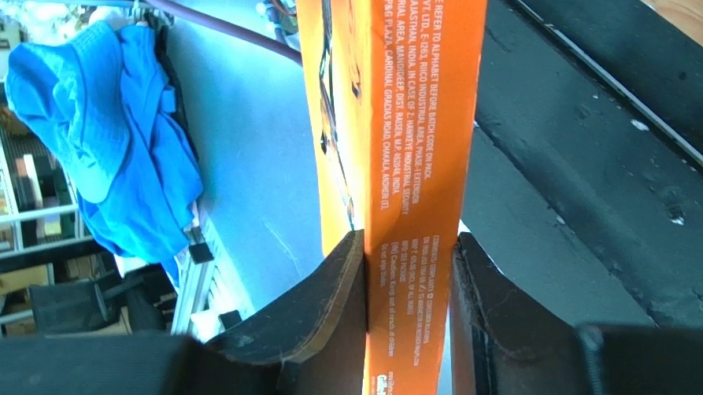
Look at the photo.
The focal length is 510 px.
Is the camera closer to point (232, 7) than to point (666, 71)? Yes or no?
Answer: no
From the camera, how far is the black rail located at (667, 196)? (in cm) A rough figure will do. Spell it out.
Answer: twenty-one centimetres
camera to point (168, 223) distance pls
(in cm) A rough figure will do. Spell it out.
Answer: seventy centimetres
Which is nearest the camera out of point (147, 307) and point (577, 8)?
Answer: point (577, 8)
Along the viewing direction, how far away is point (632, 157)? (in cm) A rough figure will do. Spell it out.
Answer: twenty-two centimetres
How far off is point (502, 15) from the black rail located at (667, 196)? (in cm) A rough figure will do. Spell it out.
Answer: thirteen centimetres
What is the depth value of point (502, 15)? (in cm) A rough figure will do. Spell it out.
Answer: twenty-six centimetres
